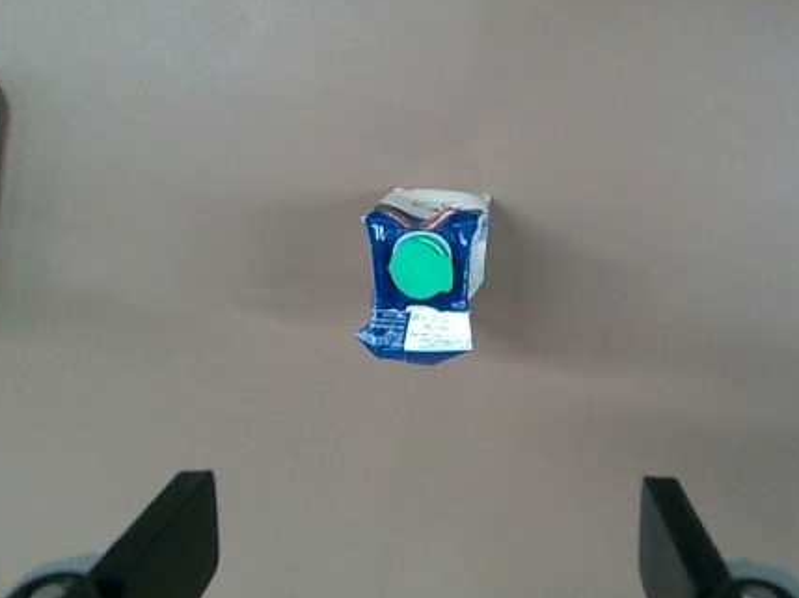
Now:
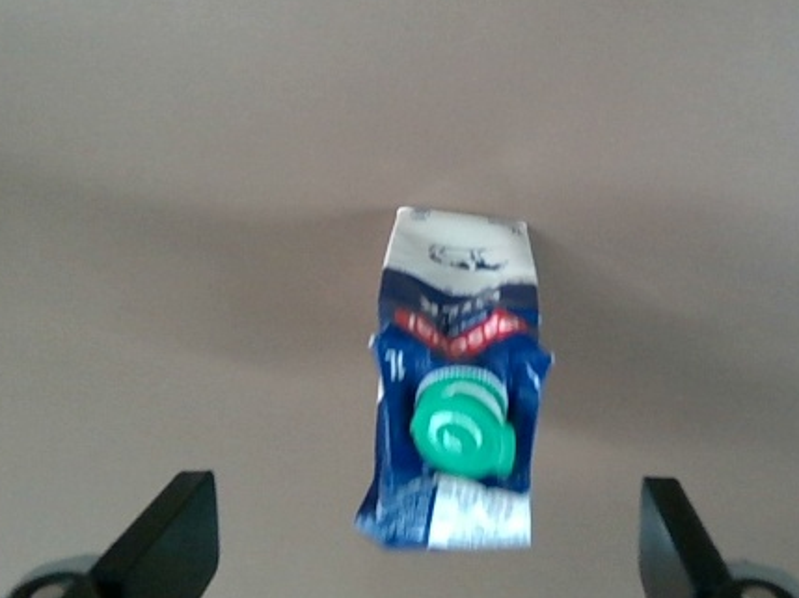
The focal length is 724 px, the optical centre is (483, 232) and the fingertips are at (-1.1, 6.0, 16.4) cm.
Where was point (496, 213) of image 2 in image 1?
[467, 189]
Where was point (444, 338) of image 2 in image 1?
[409, 224]
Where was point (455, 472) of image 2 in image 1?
[419, 301]
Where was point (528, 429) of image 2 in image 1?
[460, 266]
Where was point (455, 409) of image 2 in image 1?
[416, 253]
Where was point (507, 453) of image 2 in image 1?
[447, 283]
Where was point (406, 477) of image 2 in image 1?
[388, 305]
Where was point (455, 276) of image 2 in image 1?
[428, 213]
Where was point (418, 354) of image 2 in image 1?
[394, 226]
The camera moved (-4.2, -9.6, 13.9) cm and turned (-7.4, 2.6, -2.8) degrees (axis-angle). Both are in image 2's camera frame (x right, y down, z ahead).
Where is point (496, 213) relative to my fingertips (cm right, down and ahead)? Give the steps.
Same point in image 1: (467, 189)
Lens distortion: small
Without the rotation = (467, 189) rotated by (7.4, -2.6, 2.8) degrees = (438, 92)
Disparity in y = 92 - 213 = -121 px
Pixels from centre = 92 - 232 = -140 px
Depth = (focal length * move down - pixels from centre * move ahead) / disparity = (724 * (-9.6) - (-140) * 13.9) / (-121) = (-6950.4 - (-1946)) / (-121) = -5004.4 / (-121) = 41.4 cm
Right of the camera = (x - centre x) * depth / focal length = (496 - 483) * 41.4 / 724 = 0.7 cm
Down from the camera = (y - centre y) * depth / focal length = (213 - 232) * 41.4 / 724 = -1.1 cm
From the fingertips = (right, down, depth) - fingertips = (0.7, -1.1, 41.4) - (-1.1, 6.0, 16.4) = (1.8, -7.1, 25.0) cm
Between the fingers? no
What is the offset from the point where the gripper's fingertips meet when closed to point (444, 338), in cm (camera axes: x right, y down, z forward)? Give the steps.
Same point in image 1: (409, 224)
Lens distortion: small
Without the rotation = (409, 224) rotated by (7.4, -2.6, 2.8) degrees = (377, 125)
Disparity in y = 125 - 338 = -213 px
Pixels from centre = 125 - 232 = -107 px
Depth = (focal length * move down - pixels from centre * move ahead) / disparity = (724 * (-9.6) - (-107) * 13.9) / (-213) = (-6950.4 - (-1487.3)) / (-213) = -5463.1 / (-213) = 25.6 cm
Right of the camera = (x - centre x) * depth / focal length = (444 - 483) * 25.6 / 724 = -1.4 cm
Down from the camera = (y - centre y) * depth / focal length = (338 - 232) * 25.6 / 724 = 3.7 cm
From the fingertips = (right, down, depth) - fingertips = (-1.4, 3.7, 25.6) - (-1.1, 6.0, 16.4) = (-0.3, -2.3, 9.2) cm
Between the fingers? no
